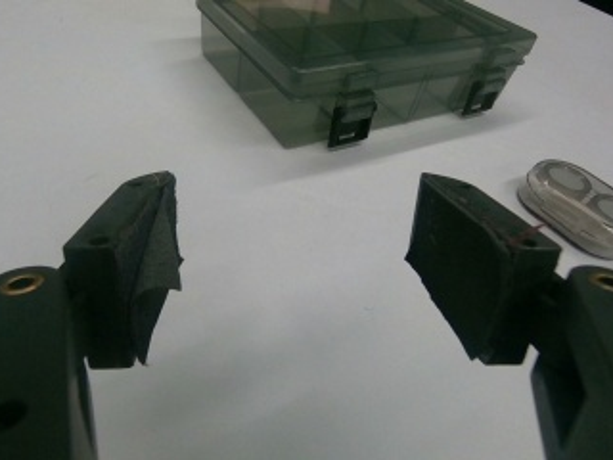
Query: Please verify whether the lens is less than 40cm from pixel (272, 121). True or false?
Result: True
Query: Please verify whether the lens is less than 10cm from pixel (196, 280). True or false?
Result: False
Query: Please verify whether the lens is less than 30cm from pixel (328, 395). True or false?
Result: True
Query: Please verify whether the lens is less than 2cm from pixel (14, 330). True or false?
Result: False
